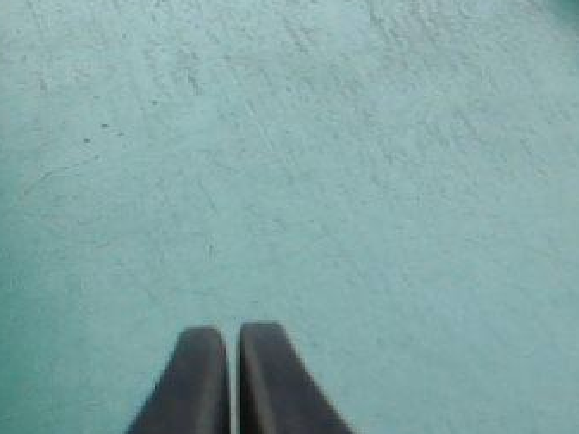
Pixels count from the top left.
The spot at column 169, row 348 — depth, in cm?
32.6 centimetres
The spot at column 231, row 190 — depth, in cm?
38.4 centimetres
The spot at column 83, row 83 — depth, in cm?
42.7 centimetres
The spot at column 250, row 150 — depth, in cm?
40.3 centimetres
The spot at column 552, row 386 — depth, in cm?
33.1 centimetres
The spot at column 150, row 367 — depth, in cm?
32.0 centimetres
